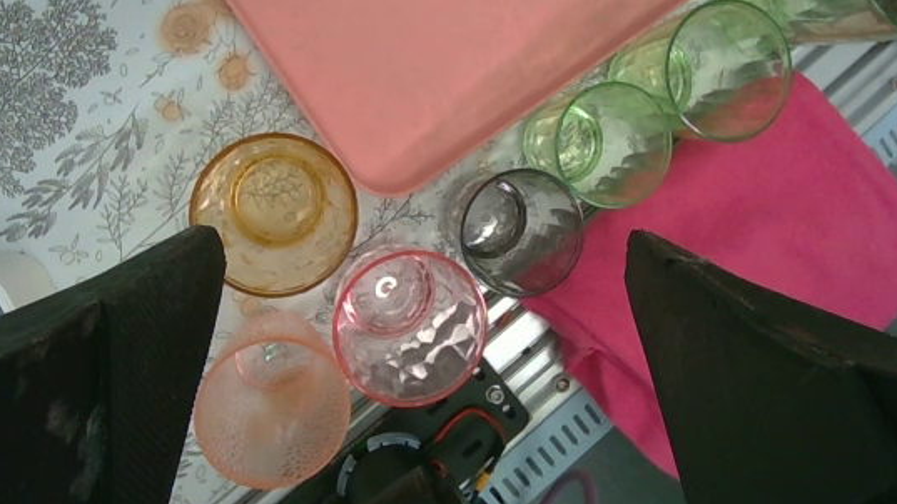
Question: Would the gripper be described as being to the right of the magenta cloth @ (795,209)?
A: Yes
B: No
Answer: B

Question: Would the fingertips stop short of the magenta cloth @ (795,209) with the gripper advancing 280 mm?
A: Yes
B: No
Answer: B

